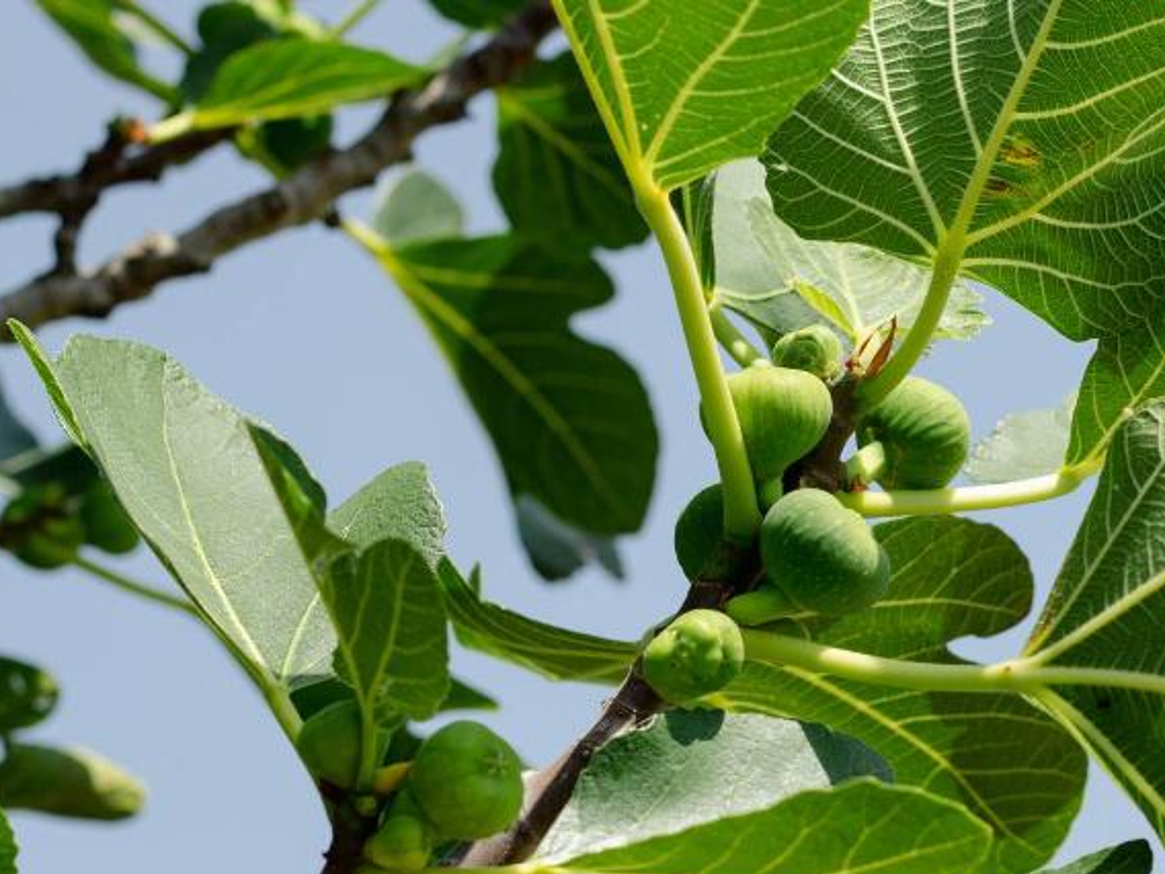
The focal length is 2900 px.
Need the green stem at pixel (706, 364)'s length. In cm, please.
Roughly 8.4 cm
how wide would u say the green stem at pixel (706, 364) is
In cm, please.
Roughly 0.6 cm
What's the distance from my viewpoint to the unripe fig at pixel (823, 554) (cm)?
Roughly 64.8 cm
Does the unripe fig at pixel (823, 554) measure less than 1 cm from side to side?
No
